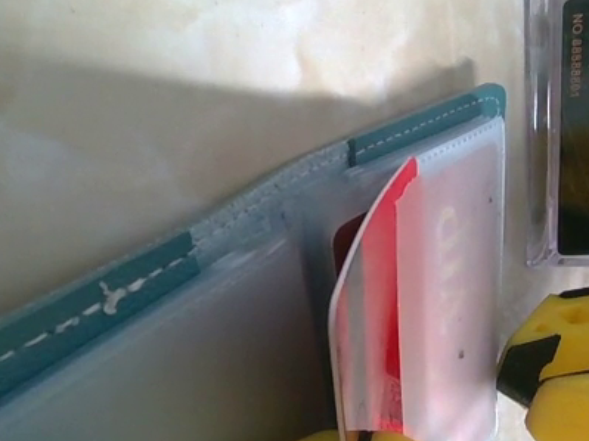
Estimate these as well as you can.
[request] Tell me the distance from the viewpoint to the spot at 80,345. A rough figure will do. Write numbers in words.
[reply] Three inches
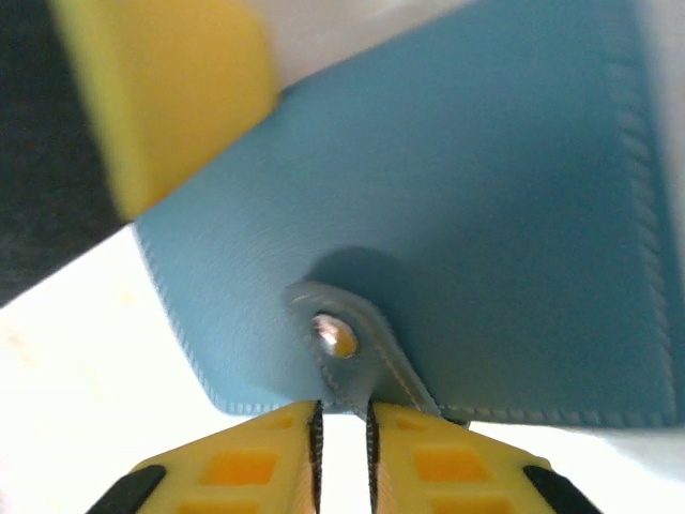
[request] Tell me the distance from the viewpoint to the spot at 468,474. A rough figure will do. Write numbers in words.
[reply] Three inches
